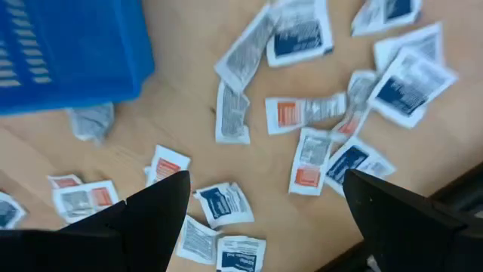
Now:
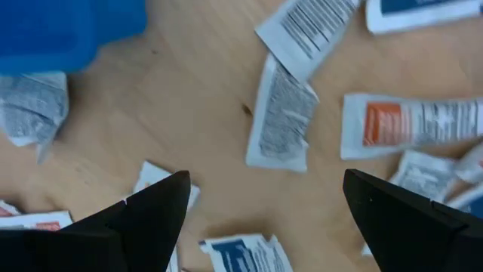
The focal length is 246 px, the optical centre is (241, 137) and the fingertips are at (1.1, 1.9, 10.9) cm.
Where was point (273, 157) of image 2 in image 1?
[229, 136]
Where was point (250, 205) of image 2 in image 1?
[221, 166]
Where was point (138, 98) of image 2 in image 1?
[152, 107]
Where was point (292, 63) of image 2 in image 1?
[233, 84]
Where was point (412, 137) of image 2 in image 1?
[303, 119]
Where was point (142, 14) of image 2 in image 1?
[152, 63]
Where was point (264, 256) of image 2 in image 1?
[232, 199]
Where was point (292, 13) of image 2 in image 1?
[230, 58]
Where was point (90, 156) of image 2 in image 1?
[125, 144]
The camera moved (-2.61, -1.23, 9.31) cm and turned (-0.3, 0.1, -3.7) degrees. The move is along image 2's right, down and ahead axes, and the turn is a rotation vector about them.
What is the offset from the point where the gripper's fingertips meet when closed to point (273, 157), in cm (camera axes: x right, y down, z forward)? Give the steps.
Match in image 1: (229, 136)
Lens distortion: small
Corrected for the turn = (229, 136) rotated by (0.3, -0.1, 3.7) degrees = (229, 134)
Disparity in x = 229 - 273 = -44 px
Pixels from centre = 229 - 241 = -12 px
Depth = (focal length * move right - pixels from centre * move ahead) / disparity = (246 * (-2.61) - (-12) * 9.31) / (-44) = (-642.06 - (-111.72)) / (-44) = -530.34 / (-44) = 12.1 cm
Right of the camera = (x - centre x) * depth / focal length = (273 - 241) * 12.1 / 246 = 1.6 cm
Down from the camera = (y - centre y) * depth / focal length = (157 - 137) * 12.1 / 246 = 1.0 cm
From the fingertips = (right, down, depth) - fingertips = (1.6, 1.0, 12.1) - (1.1, 1.9, 10.9) = (0.5, -0.9, 1.2) cm
Would the fingertips close on that exact spot? maybe
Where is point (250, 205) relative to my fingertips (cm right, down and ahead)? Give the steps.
Match in image 1: (221, 166)
Lens distortion: small
Corrected for the turn = (221, 166) rotated by (0.3, -0.1, 3.7) degrees = (219, 163)
Disparity in y = 163 - 205 = -42 px
Pixels from centre = 163 - 137 = 26 px
Depth = (focal length * move down - pixels from centre * move ahead) / disparity = (246 * (-1.23) - 26 * 9.31) / (-42) = (-302.58 - 242.06) / (-42) = -544.64 / (-42) = 13.0 cm
Right of the camera = (x - centre x) * depth / focal length = (250 - 241) * 13.0 / 246 = 0.5 cm
Down from the camera = (y - centre y) * depth / focal length = (205 - 137) * 13.0 / 246 = 3.6 cm
From the fingertips = (right, down, depth) - fingertips = (0.5, 3.6, 13.0) - (1.1, 1.9, 10.9) = (-0.6, 1.7, 2.1) cm
Would the fingertips close on that exact spot? no
